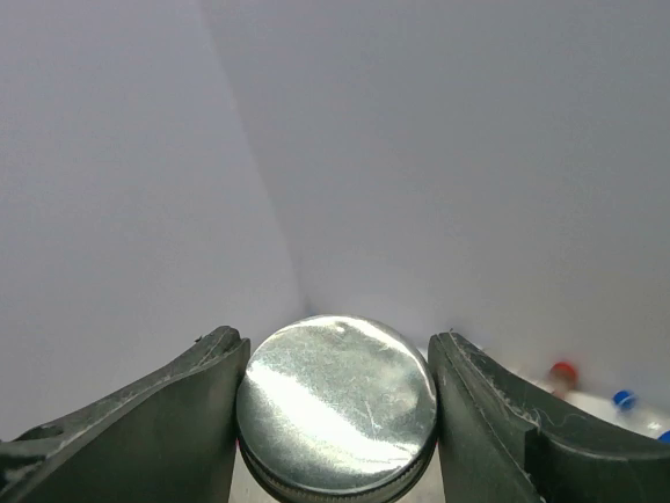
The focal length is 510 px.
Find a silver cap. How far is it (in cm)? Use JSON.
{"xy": [335, 405], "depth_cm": 11.8}
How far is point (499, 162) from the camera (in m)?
0.683
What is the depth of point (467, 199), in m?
0.744
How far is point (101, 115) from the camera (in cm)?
72.6
